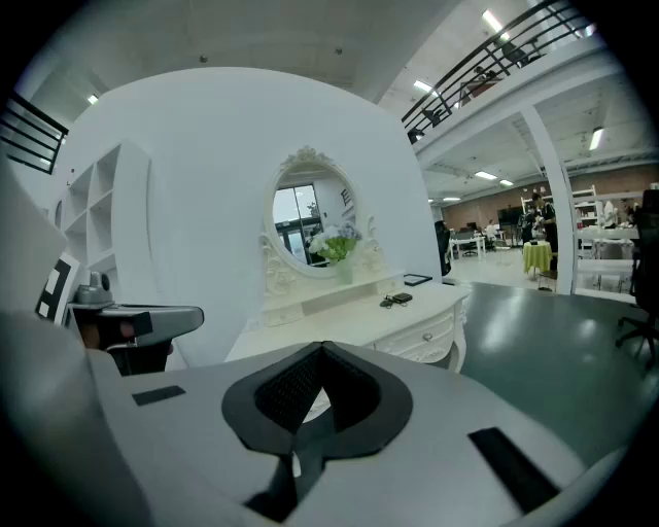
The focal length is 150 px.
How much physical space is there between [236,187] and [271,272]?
487 mm

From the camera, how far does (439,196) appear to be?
3.595 meters

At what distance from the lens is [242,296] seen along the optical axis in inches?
29.23

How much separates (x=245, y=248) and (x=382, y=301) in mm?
718

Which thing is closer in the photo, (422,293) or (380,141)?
(422,293)

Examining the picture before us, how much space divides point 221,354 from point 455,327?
119.1 cm

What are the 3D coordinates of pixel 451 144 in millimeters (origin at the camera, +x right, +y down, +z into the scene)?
(2100, -2054, 1830)

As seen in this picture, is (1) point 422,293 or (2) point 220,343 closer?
(1) point 422,293

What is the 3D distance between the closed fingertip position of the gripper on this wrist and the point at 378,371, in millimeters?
52

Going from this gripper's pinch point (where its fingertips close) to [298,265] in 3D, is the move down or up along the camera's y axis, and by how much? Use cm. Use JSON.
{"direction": "up", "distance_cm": 5.3}

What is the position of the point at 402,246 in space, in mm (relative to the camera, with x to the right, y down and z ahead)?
(482, -121, 952)

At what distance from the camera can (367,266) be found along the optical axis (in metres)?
0.862

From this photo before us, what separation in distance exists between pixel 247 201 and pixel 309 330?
69.4 centimetres

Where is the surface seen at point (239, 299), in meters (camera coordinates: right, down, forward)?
(-0.461, 0.176, 0.738)

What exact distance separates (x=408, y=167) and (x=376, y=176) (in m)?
0.365

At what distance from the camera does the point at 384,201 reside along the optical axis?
904mm

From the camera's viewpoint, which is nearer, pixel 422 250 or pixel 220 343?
pixel 220 343

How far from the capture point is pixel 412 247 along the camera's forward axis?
98.8 centimetres

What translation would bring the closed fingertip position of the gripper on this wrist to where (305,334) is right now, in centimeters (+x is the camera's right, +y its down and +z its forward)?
(-7.5, 19.7, 42.8)

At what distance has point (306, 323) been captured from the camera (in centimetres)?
61.6

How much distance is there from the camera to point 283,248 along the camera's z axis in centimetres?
73.5

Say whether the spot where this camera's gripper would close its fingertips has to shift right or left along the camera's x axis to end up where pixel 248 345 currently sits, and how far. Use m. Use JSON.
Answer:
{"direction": "left", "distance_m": 0.287}

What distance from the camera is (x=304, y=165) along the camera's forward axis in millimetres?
748

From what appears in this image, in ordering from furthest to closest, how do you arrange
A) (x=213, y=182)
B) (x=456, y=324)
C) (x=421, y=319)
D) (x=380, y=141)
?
(x=380, y=141) > (x=213, y=182) > (x=456, y=324) > (x=421, y=319)

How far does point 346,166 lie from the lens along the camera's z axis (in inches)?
32.46

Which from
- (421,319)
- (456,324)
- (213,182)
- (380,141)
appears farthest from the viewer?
(380,141)

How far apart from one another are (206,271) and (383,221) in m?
1.033
